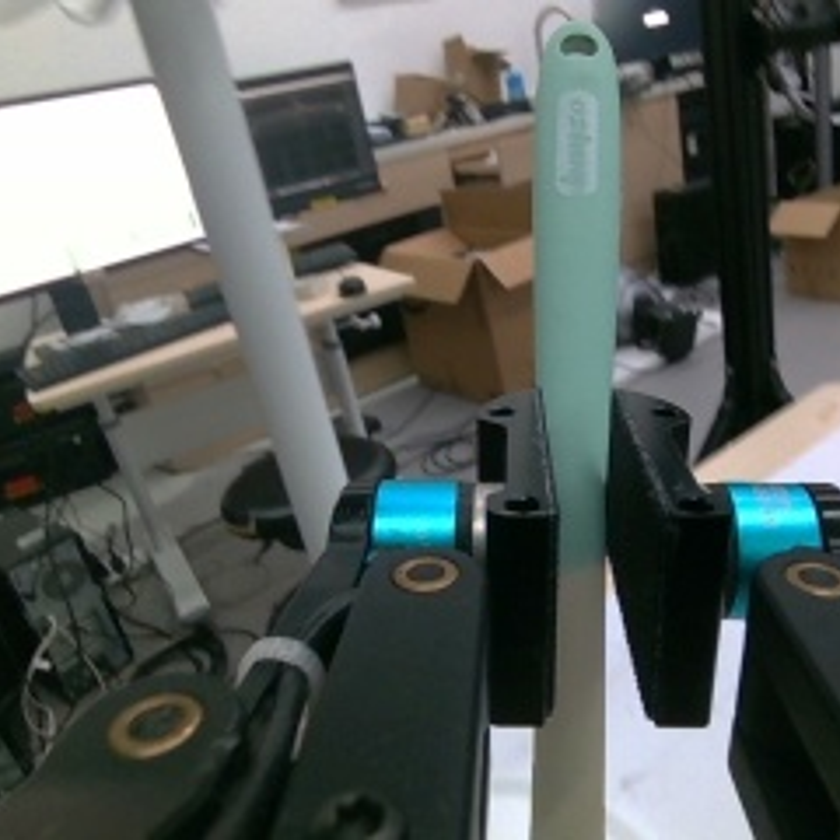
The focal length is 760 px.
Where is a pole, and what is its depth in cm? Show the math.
Location: (250, 278)
Edges: (221, 278), (288, 257)
Size in pixels = √((288 - 221)² + (278 - 257)²) = 70 px
Physical size ≈ 2.0 cm
Distance from the camera = focal length × physical size / size in pixels = 760 × 2.0 / 70 = 21.7 cm
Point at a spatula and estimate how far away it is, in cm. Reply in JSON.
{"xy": [575, 264], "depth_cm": 10.6}
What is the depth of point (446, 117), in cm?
327.7
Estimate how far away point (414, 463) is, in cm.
235.4
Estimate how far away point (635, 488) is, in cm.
8.7
